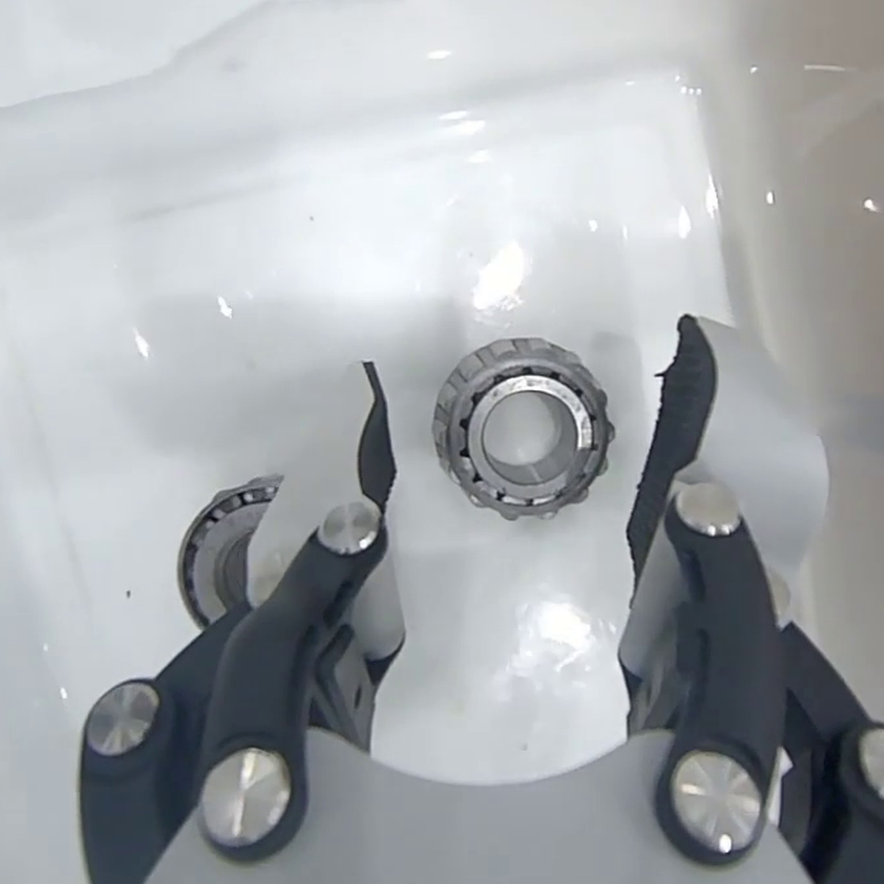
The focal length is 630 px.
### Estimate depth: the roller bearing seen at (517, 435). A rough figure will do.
Approx. 13 cm.

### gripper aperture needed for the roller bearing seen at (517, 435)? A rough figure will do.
Approx. 4 cm.

